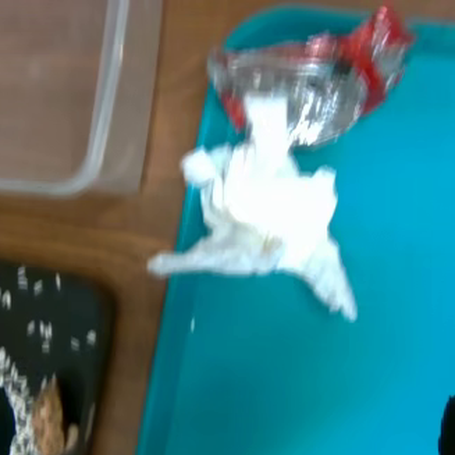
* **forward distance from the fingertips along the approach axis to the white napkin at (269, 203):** 6.7 inches
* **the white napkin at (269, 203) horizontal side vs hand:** Right
